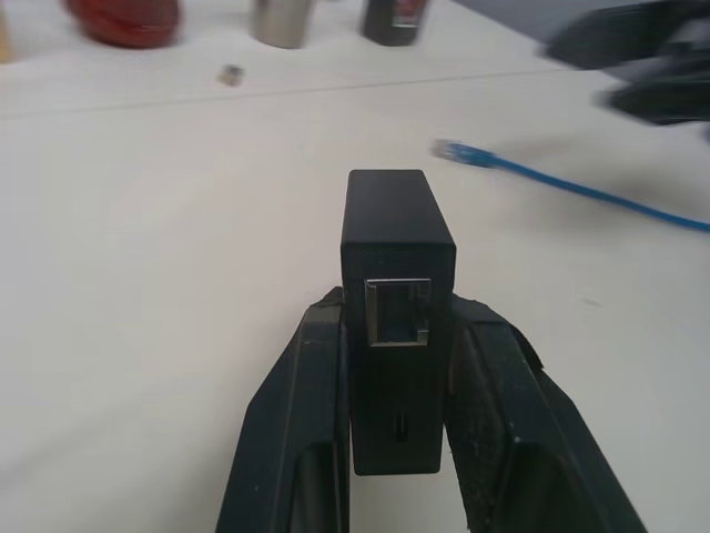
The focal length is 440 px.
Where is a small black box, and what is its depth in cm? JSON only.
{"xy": [397, 289], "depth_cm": 7.7}
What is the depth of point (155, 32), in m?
0.29
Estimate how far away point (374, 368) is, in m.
0.08
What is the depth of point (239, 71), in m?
0.30
